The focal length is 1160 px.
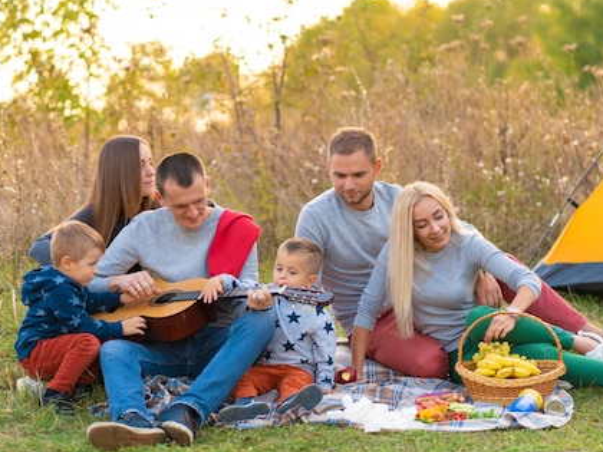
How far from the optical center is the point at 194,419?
462 cm

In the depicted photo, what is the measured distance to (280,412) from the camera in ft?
15.8

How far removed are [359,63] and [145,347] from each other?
12285 mm

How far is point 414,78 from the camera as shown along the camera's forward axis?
11.1 m

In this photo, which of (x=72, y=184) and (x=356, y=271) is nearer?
(x=356, y=271)

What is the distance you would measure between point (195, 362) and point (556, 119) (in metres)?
5.04

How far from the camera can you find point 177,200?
5173 millimetres

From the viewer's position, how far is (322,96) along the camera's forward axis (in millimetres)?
9864

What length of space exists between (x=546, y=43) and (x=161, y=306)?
20.7m

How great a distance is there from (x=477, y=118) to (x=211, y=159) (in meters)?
2.16

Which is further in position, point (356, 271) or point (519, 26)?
point (519, 26)

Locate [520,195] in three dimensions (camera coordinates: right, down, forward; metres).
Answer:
(1.60, -0.22, 8.58)

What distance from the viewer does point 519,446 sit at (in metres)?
4.28

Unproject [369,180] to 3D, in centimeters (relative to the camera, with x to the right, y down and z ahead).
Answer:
(32, -22, 554)

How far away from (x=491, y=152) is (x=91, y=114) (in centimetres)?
313

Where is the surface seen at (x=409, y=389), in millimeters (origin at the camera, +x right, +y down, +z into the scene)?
(497, 751, 5375)

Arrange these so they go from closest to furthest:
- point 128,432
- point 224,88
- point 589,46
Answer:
1. point 128,432
2. point 224,88
3. point 589,46

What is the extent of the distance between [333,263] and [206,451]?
1.64m

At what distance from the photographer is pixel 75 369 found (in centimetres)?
505

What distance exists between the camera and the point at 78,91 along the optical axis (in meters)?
9.06

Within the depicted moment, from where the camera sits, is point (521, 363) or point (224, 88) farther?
point (224, 88)

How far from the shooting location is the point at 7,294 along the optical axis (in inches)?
269

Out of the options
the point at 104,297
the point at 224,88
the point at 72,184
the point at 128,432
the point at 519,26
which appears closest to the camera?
the point at 128,432
